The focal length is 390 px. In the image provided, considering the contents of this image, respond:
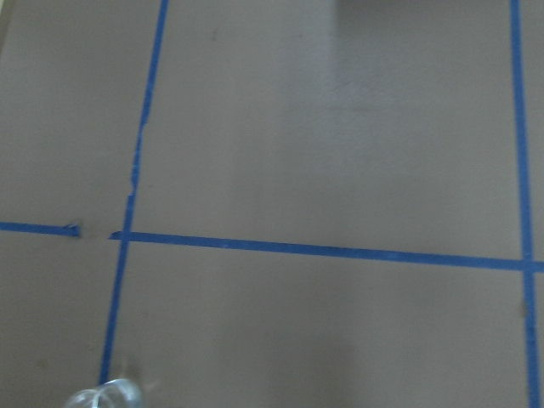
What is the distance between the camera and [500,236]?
373 millimetres

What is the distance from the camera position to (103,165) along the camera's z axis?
452 mm

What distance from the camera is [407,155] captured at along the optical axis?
401mm

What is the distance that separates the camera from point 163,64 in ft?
1.53

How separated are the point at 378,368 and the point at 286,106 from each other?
281mm

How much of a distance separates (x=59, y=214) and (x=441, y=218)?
0.41 m

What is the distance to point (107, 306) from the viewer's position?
0.42 metres

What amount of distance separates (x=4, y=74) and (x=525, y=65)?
0.61 meters

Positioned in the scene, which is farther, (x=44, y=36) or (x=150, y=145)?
(x=44, y=36)

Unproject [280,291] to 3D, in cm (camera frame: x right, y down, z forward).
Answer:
(0.8, 8.9, 39.3)

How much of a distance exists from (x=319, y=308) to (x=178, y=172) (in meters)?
0.21

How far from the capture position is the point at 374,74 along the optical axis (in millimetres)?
425

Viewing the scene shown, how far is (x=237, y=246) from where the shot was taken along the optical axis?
1.342 feet

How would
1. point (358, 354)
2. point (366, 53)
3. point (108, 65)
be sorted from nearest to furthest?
point (358, 354), point (366, 53), point (108, 65)

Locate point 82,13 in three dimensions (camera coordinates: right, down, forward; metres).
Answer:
(-0.245, -0.243, 0.502)

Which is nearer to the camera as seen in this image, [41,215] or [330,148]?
[330,148]

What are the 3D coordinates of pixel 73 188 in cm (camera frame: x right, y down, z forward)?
(-23.0, -1.7, 45.2)

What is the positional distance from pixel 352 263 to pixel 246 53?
0.27 metres

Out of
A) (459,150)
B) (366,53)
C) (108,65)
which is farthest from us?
(108,65)

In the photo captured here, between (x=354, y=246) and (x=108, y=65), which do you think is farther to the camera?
(x=108, y=65)

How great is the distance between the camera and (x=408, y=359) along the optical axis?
1.190ft

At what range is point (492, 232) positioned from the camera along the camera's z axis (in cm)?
37.4

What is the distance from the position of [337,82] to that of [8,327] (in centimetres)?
45.0
